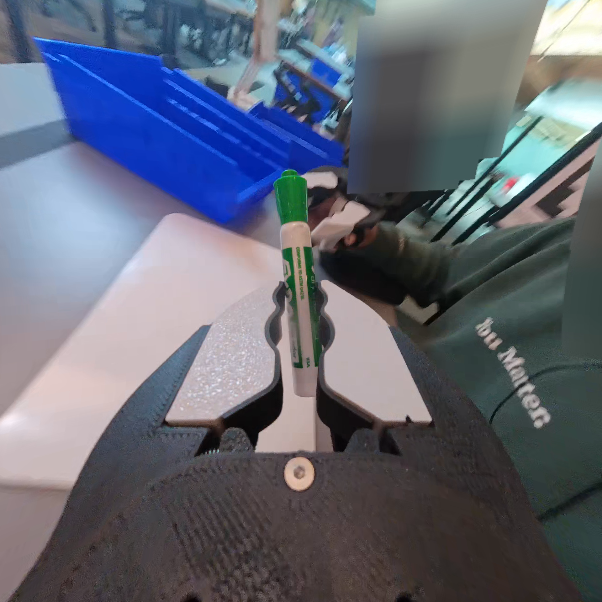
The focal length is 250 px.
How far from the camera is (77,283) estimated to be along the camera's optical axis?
0.244m

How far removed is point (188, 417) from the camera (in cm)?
6.4

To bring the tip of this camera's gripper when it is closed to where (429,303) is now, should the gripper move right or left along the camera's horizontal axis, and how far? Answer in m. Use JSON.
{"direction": "right", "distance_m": 0.246}

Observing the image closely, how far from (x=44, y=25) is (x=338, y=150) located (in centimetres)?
335.9

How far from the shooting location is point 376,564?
39mm

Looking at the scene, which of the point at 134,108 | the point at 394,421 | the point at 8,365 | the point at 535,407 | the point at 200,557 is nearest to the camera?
the point at 200,557

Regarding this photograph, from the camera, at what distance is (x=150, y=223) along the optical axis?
0.335 m

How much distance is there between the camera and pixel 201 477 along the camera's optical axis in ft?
0.161

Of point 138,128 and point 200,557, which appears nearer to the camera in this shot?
point 200,557

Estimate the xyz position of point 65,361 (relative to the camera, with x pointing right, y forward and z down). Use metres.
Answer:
(-0.187, 0.201, 0.048)

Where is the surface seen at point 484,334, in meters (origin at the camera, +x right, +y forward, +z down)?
(0.222, 0.305, 0.041)

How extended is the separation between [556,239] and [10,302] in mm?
562

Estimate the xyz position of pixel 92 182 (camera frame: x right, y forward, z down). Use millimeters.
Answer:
(-279, 337, -158)

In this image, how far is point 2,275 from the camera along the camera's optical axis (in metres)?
0.221

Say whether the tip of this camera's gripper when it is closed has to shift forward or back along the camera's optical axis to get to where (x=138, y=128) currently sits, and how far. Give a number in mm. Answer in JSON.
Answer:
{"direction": "forward", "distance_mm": 188}

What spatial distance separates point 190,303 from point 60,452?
15.5cm

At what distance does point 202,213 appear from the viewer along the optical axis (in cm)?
39.6

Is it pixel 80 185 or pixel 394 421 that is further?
pixel 80 185

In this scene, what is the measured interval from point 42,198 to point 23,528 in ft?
1.041

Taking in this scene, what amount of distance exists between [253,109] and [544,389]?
805 millimetres

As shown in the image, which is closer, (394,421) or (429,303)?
(394,421)

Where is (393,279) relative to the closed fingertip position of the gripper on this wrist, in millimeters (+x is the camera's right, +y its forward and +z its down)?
(178, 338, -32)

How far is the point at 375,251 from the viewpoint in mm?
436

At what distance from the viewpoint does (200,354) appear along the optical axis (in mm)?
82

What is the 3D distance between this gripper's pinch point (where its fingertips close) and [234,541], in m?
0.114

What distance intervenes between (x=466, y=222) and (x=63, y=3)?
5263mm

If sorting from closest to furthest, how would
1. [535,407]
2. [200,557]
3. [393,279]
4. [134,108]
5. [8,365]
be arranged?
[200,557], [8,365], [535,407], [134,108], [393,279]
